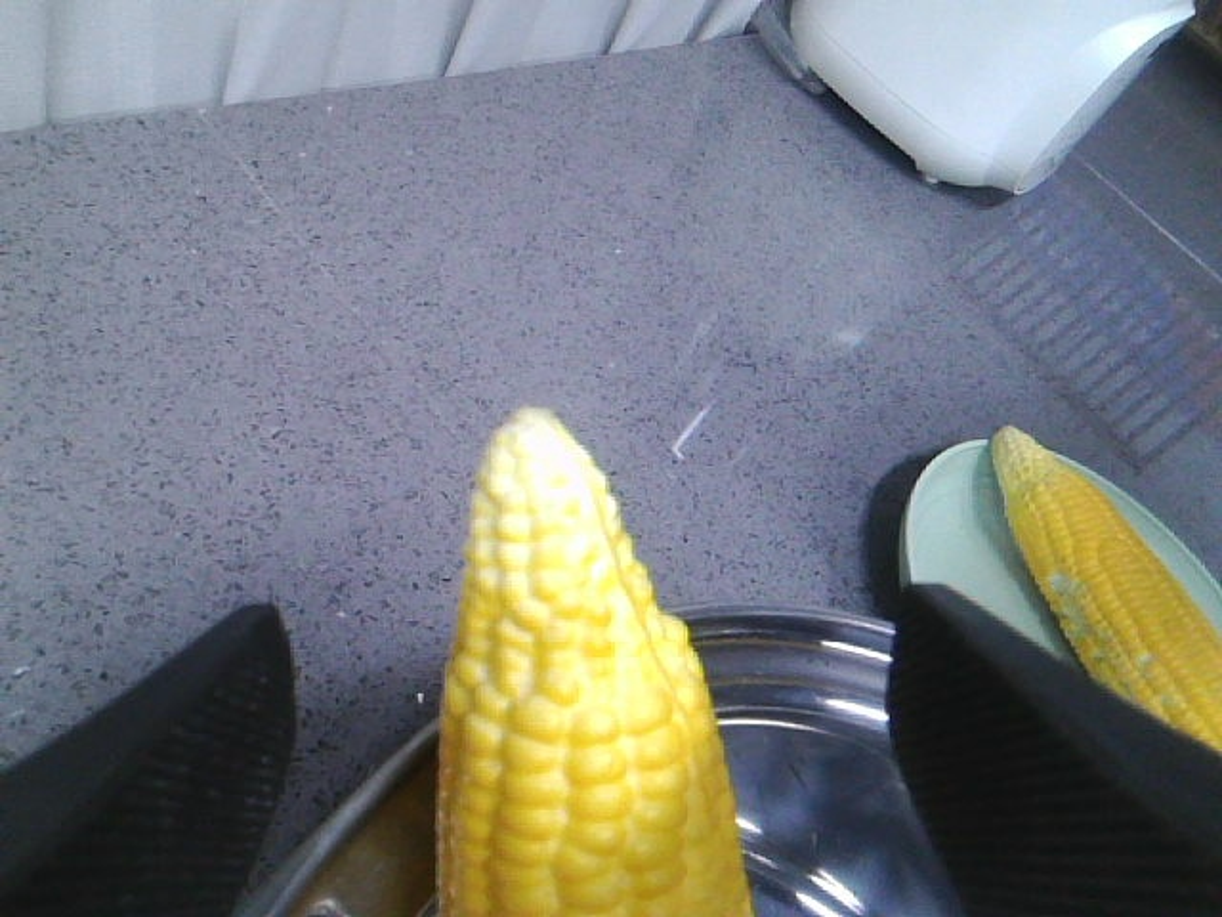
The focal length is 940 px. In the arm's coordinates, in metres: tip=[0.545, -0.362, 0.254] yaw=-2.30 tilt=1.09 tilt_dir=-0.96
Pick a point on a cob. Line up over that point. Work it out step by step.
Cob: at (587, 793)
Where the gripper would land: (593, 650)
Error right in the image: about 0.002 m
Error up in the image: about -0.016 m
Image right, in the arm's axes = (cos(yaw), sin(yaw)) = (cos(-2.30), sin(-2.30)) = (-0.666, -0.746)
Image up, in the arm's axes = (-sin(yaw), cos(yaw)) = (0.746, -0.666)
Move = error right * image right + error up * image up = 0.002 * (-0.666, -0.746) + (-0.016) * (0.746, -0.666) = (-0.013, 0.009) m
Target = tip + move = (0.545, -0.362) + (-0.013, 0.009) = (0.532, -0.353) m
Length of the move = sqrt((-0.013)^2 + 0.009^2) = 0.016 m
Lined up to begin with (within 0.02 m)? 0.016 < 0.02, so yes
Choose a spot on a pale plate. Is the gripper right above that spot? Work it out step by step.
Pale plate: at (957, 543)
Where the gripper would land: (593, 650)
Error right in the image: about 0.255 m
Error up in the image: about 0.163 m
Image right, in the arm's axes = (cos(yaw), sin(yaw)) = (cos(-2.30), sin(-2.30)) = (-0.666, -0.746)
Image up, in the arm's axes = (-sin(yaw), cos(yaw)) = (0.746, -0.666)
Move = error right * image right + error up * image up = 0.255 * (-0.666, -0.746) + 0.163 * (0.746, -0.666) = (-0.048, -0.299) m
Target = tip + move = (0.545, -0.362) + (-0.048, -0.299) = (0.497, -0.661) m
Length of the move = sqrt((-0.048)^2 + (-0.299)^2) = 0.303 m
Lined up (within 0.02 m)? 0.303 >= 0.02, so no
